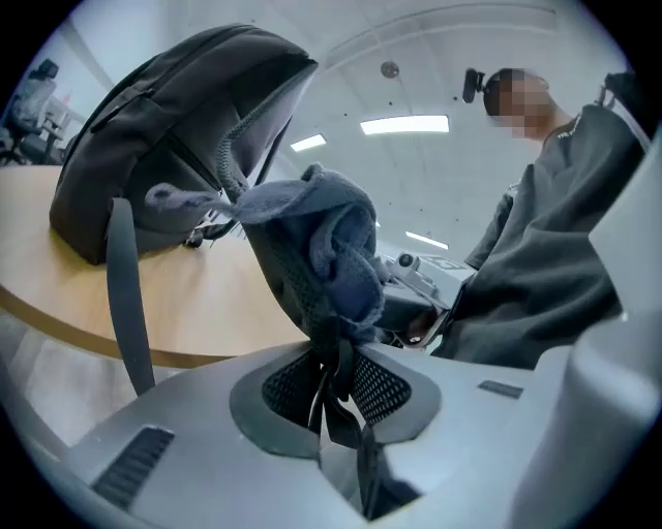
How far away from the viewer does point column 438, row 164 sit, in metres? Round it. 2.5
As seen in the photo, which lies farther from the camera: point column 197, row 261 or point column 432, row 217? point column 432, row 217
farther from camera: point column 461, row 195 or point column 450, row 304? point column 461, row 195
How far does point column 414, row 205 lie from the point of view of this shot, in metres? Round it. 4.1
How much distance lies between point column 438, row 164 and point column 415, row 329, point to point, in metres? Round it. 3.7
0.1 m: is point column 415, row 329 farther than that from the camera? yes
